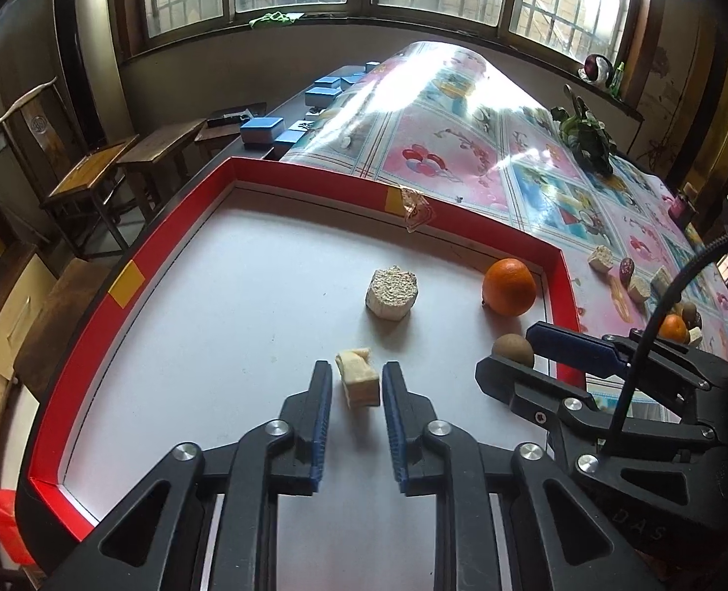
Operator: Given the point at [295, 532] and the point at [267, 95], return the one farther from the camera.
1: the point at [267, 95]
2: the point at [295, 532]
Robot: 1
Operator: the depth at the point at [228, 258]?
1: 9.8 centimetres
2: 17.9 centimetres
3: 59.7 centimetres
4: 32.7 centimetres
Robot: 2
Operator: What's the camera's distance to the point at [164, 372]?
1: 5.3 centimetres
2: 8.4 centimetres
3: 13.3 centimetres
4: 3.4 centimetres
Robot: 3
Operator: Which has the larger distance to the camera, the point at [354, 293] or the point at [207, 388]?
1: the point at [354, 293]
2: the point at [207, 388]
Robot: 1
